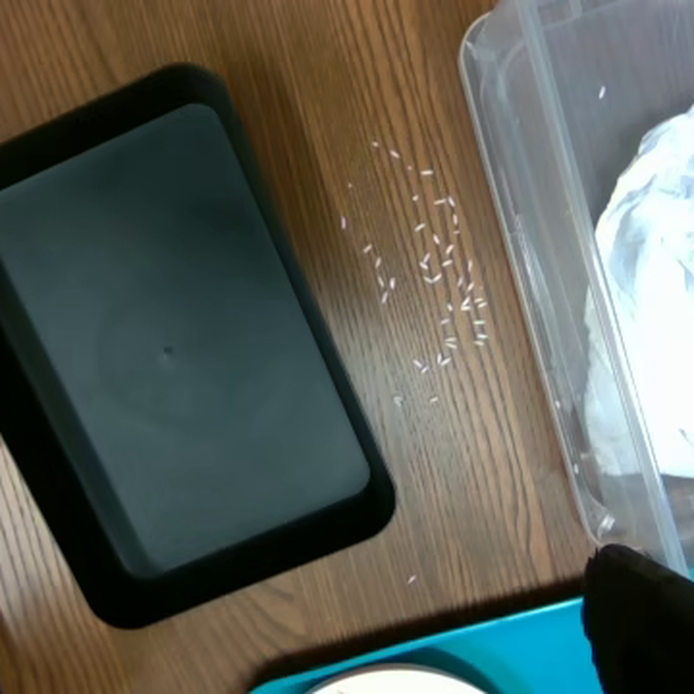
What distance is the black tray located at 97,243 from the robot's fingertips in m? 0.306
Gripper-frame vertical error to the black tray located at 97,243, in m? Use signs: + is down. 0.033
